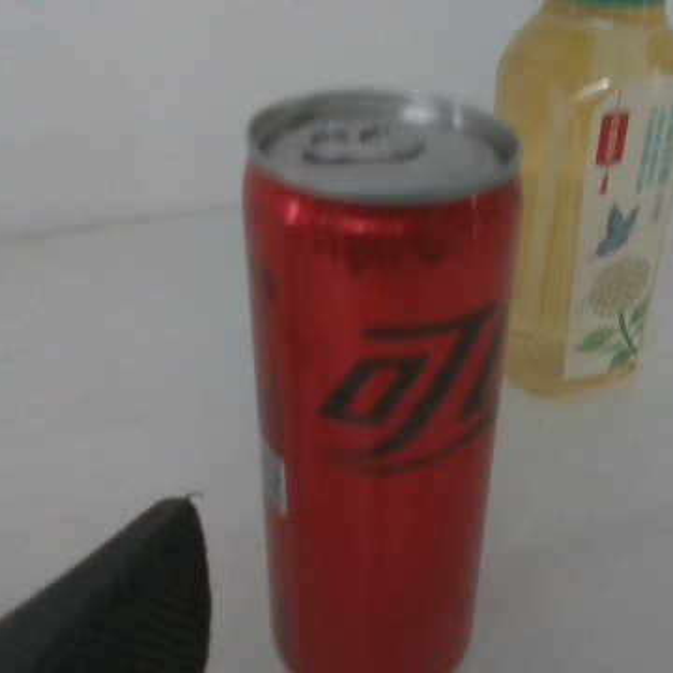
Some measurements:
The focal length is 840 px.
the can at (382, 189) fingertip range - 6.5 cm
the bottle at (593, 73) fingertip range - 20.1 cm
